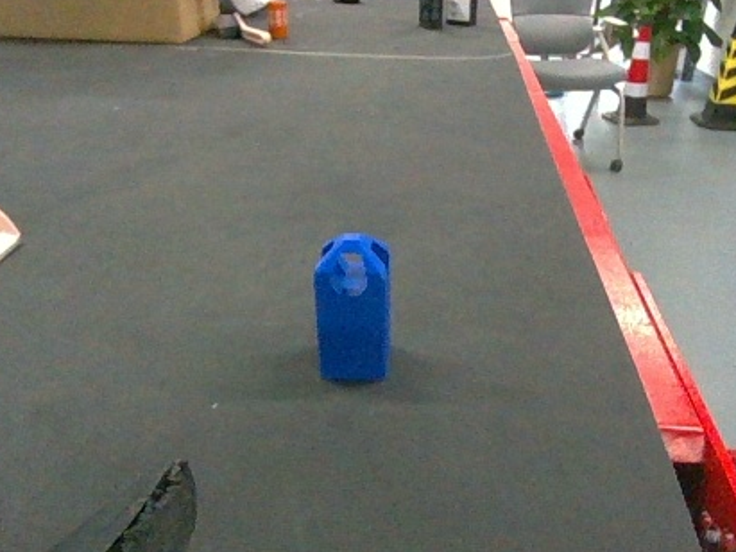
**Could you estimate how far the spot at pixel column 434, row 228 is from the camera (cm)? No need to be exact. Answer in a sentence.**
That's 73 cm.

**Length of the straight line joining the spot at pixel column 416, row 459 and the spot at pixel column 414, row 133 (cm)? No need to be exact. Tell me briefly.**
Close to 69 cm.

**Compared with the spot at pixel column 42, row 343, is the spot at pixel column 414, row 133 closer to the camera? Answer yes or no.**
no

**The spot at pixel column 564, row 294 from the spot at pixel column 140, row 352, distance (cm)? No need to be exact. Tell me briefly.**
34 cm or so.

